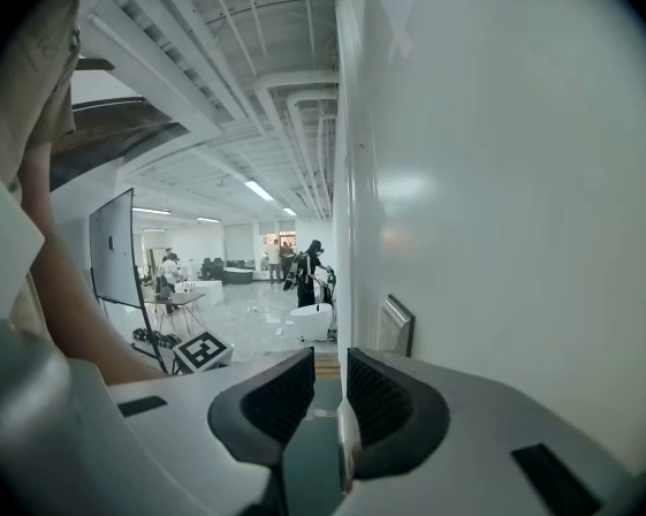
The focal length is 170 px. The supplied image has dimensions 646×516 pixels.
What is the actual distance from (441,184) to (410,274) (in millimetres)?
87

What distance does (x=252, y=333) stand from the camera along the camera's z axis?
2.860 m

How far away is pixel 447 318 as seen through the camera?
0.095 m

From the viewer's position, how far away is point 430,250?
4.65 inches

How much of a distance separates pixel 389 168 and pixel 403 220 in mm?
76

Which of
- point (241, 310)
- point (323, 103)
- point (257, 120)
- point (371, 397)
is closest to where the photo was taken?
point (371, 397)

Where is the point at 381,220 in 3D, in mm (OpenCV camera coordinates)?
(84, -54, 238)

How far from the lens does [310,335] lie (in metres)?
2.650

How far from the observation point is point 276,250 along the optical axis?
4.671 metres

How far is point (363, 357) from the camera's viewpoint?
0.087 meters

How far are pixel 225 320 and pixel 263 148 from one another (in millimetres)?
3283

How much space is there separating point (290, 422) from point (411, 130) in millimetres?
231

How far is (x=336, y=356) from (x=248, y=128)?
2810 mm

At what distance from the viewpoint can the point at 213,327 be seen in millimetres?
2977

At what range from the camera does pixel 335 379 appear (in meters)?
1.450

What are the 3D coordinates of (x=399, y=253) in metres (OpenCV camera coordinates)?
(0.083, -0.005, 0.181)

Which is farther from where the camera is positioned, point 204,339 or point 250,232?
point 250,232

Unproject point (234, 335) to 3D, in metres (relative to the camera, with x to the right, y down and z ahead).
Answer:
(-1.578, 1.364, 2.746)

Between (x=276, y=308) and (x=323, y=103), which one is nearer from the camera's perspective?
(x=323, y=103)

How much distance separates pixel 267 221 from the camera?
4601 mm

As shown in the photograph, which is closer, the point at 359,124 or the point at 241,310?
the point at 359,124

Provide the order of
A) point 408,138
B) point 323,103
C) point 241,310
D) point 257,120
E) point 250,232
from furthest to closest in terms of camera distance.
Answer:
point 250,232 > point 241,310 > point 257,120 > point 323,103 > point 408,138

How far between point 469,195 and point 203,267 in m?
5.417
